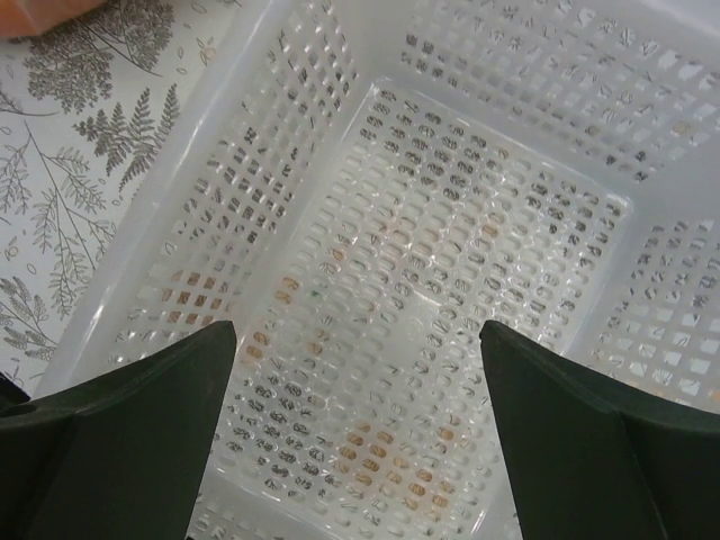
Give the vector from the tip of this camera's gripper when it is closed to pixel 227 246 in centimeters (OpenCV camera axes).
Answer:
(-6.8, -3.4, 8.2)

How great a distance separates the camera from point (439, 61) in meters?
0.256

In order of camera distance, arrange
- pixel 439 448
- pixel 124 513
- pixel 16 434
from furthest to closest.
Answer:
pixel 439 448 → pixel 124 513 → pixel 16 434

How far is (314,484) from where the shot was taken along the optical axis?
0.888 feet

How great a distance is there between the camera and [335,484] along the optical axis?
0.271 metres

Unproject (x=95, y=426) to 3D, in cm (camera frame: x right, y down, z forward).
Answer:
(-4.4, 2.5, 7.3)

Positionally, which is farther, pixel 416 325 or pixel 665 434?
pixel 416 325

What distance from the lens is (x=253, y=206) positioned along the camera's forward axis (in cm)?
23.4

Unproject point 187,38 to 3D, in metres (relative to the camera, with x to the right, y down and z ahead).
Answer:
(-0.113, -0.154, 0.285)

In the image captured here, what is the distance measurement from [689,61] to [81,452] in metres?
0.247

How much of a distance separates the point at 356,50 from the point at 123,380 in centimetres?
22.9

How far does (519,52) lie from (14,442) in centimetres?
24.7

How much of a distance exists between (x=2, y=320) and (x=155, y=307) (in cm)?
15.9

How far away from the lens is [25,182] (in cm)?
28.2

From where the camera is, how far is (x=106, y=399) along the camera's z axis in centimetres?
8.1

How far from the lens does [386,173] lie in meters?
0.281

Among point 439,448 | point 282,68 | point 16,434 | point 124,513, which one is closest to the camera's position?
point 16,434

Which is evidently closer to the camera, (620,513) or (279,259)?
(620,513)

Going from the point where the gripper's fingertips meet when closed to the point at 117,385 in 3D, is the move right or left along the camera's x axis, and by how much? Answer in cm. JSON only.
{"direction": "left", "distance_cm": 4.8}

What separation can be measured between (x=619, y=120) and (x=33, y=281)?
36.0cm

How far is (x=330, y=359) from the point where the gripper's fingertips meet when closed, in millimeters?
130

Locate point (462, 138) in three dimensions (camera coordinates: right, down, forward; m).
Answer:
(0.066, -0.087, 0.282)

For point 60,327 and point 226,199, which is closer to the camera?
point 226,199

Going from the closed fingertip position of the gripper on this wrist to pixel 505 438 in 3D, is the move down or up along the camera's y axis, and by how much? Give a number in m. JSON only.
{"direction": "down", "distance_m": 0.027}

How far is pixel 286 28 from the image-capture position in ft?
0.639

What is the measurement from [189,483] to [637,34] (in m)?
0.235

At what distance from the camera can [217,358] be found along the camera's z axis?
134mm
